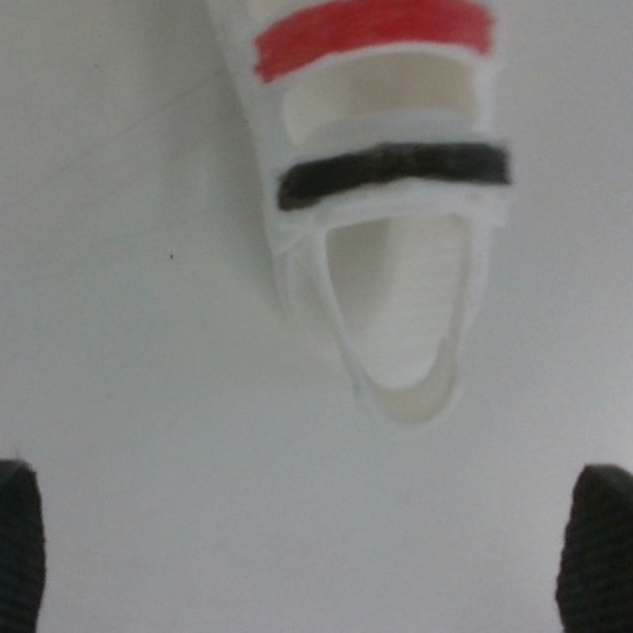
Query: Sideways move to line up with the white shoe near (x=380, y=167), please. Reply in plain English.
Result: Lining my fingers up with the white shoe near (x=380, y=167) takes a sideways move of 0.5 inches to the right.
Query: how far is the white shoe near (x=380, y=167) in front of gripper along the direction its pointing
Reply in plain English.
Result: In the gripper's forward direction, the gap from the tips to the white shoe near (x=380, y=167) measures 1.6 inches.
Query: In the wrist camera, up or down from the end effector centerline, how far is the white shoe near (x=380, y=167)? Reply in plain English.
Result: The up/down offset of the white shoe near (x=380, y=167) from the tool axis, in the gripper's own frame, is 1.6 inches up.
